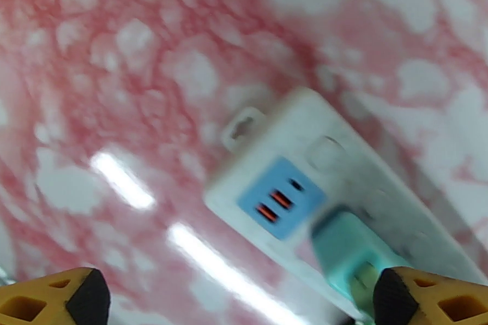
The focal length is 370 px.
To get the teal plug at column 352, row 256 farther from the gripper, should someone slide it left or right in the camera image?
Answer: right
Rotate this image 180 degrees: would the teal plug at column 352, row 256 then appear higher than the white power strip at column 304, row 145?
Answer: yes
